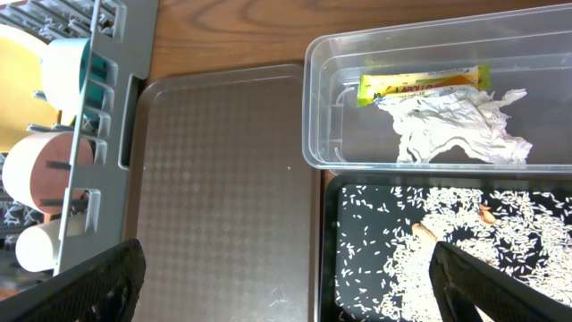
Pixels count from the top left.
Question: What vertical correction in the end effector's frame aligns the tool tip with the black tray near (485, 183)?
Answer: 8.0 centimetres down

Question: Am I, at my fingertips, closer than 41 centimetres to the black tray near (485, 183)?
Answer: Yes

